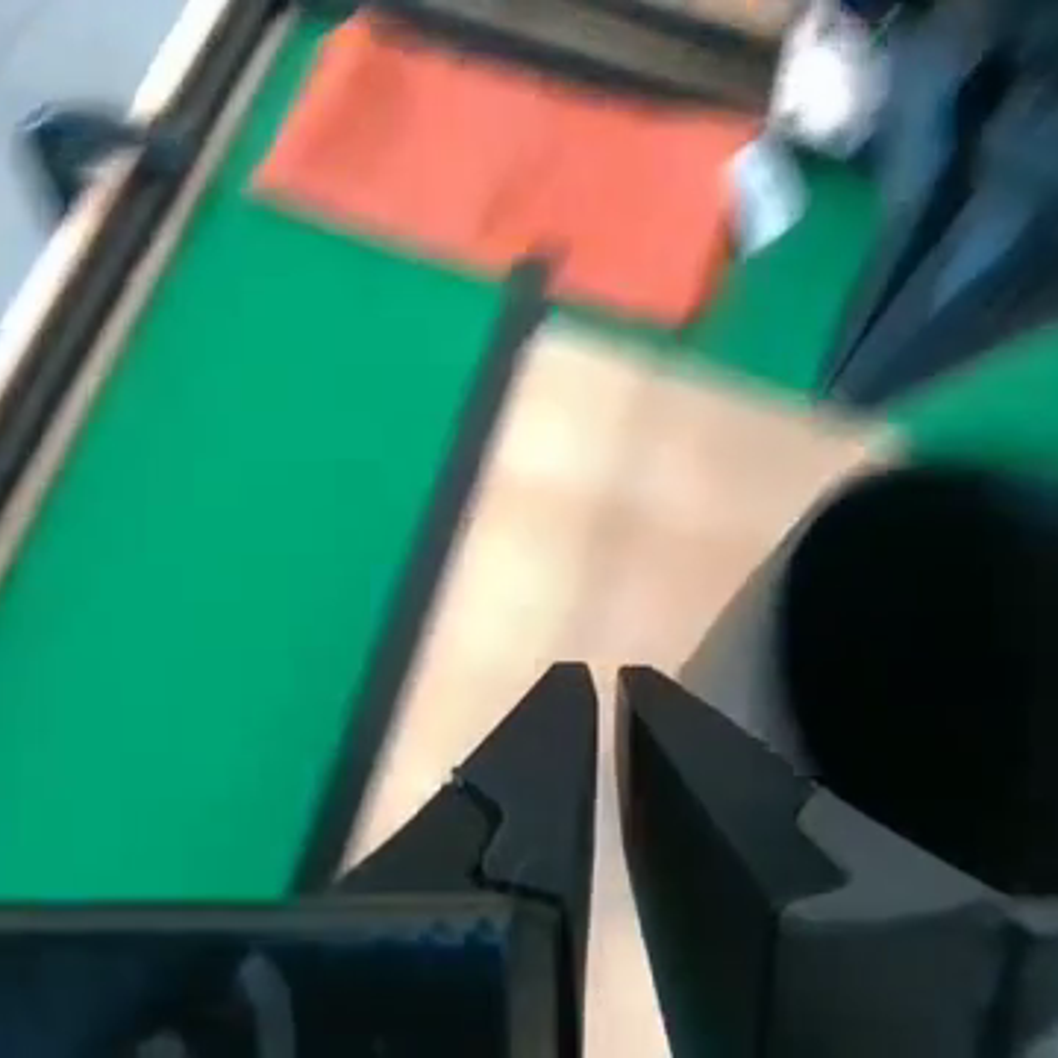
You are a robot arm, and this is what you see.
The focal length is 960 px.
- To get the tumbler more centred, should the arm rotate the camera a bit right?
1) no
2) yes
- 2)
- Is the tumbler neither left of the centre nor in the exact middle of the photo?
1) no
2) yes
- 2)
